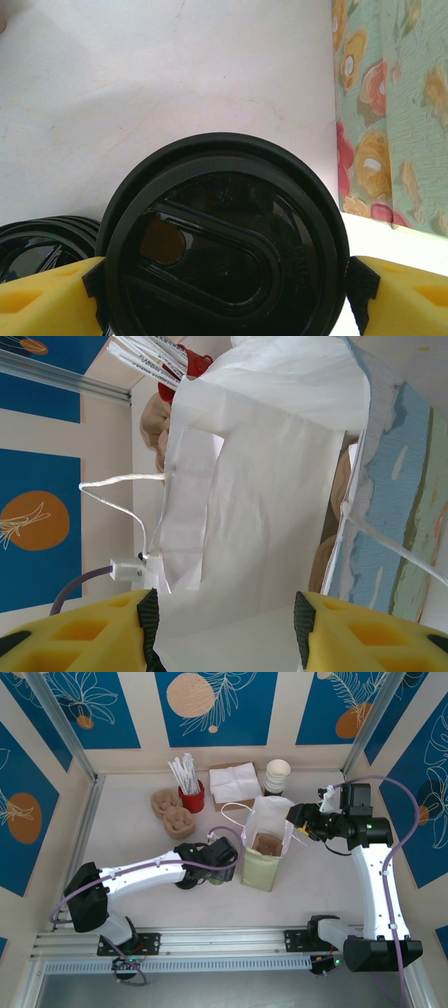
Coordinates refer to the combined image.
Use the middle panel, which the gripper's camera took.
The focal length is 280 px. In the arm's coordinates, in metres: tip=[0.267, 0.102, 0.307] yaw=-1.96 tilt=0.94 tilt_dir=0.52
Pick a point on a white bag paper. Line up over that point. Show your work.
White bag paper: pixel (266, 475)
Going straight down, the gripper lands at: (323, 575)
Gap right in the picture ≈ -0.094 m
Gap up in the picture ≈ 0.069 m
Picture right, in the arm's axes = (cos(yaw), sin(yaw)) = (cos(-1.96), sin(-1.96)) = (-0.379, -0.925)
Picture up, in the arm's axes = (-sin(yaw), cos(yaw)) = (0.925, -0.379)
Move = gap right × picture right + gap up × picture up = -0.094 × (-0.379, -0.925) + 0.069 × (0.925, -0.379) = (0.099, 0.061) m
Goal = tip + move = (0.267, 0.102) + (0.099, 0.061) = (0.366, 0.163) m
Length of the move = √(0.099² + 0.061²) = 0.116 m
Lined up already (within 0.02 m)? 0.116 ≥ 0.02, so no
